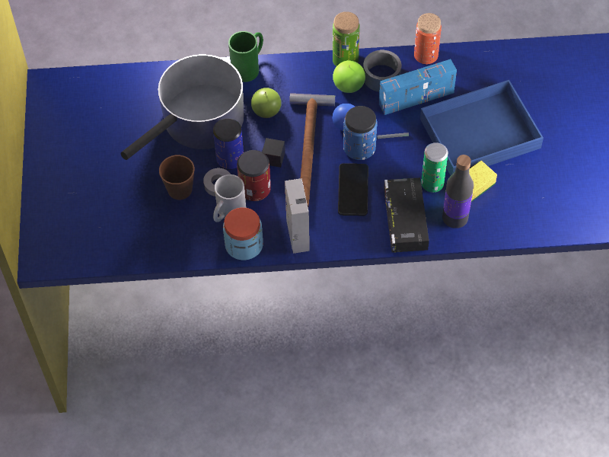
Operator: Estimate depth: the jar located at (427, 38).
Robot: 3.29m
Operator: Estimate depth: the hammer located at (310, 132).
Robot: 3.24m
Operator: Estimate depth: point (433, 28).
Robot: 3.27m
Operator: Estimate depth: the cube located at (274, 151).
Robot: 3.19m
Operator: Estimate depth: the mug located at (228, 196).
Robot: 3.17m
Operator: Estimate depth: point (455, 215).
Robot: 3.08m
